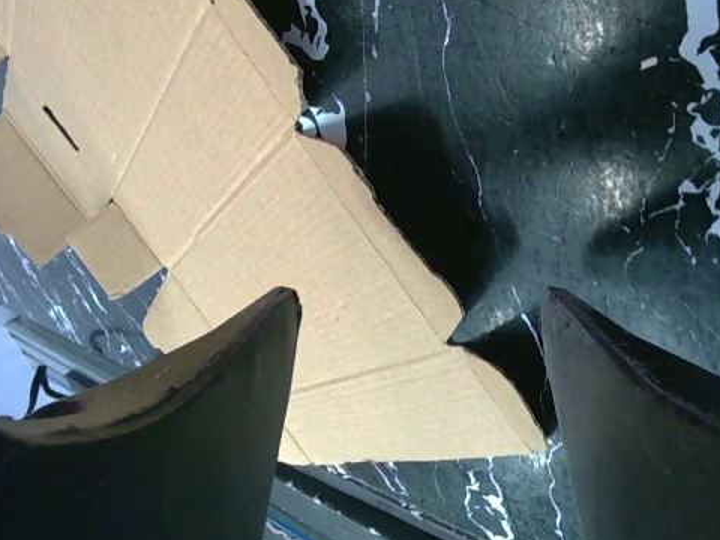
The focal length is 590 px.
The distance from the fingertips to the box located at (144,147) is 184 mm.
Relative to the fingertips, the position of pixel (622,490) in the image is lower.
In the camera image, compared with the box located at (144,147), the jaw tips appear lower.
